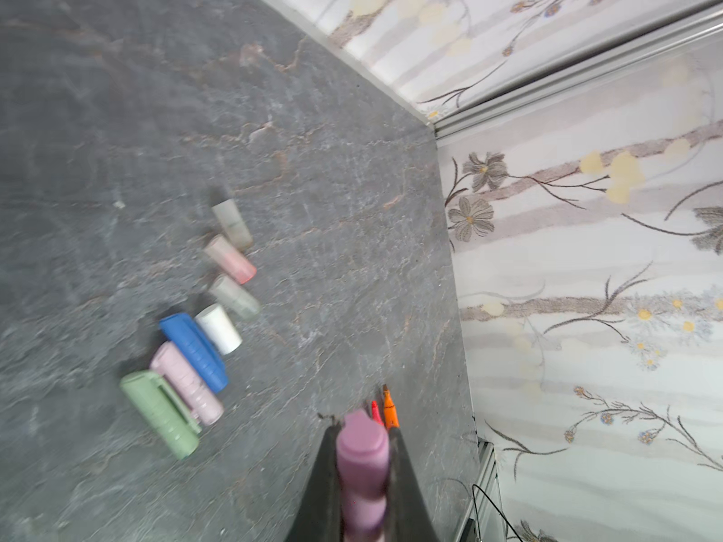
the mauve held cap at 362,464 camera distance ... 6.3cm
camera distance difference the surface at 462,82 vs the surface at 276,290 ... 32.3cm
viewer distance to the surface at 124,484 ... 16.5cm
true distance the surface at 591,441 to the mauve held cap at 362,464 ... 80.4cm
3D distance between the surface at 276,290 and the surface at 632,119 ... 68.5cm
lens-to-surface at 424,303 distance ... 51.4cm
farther from camera (the surface at 591,441 vs the surface at 270,439) ... The surface at 591,441
the surface at 632,119 camera distance ... 54.3cm
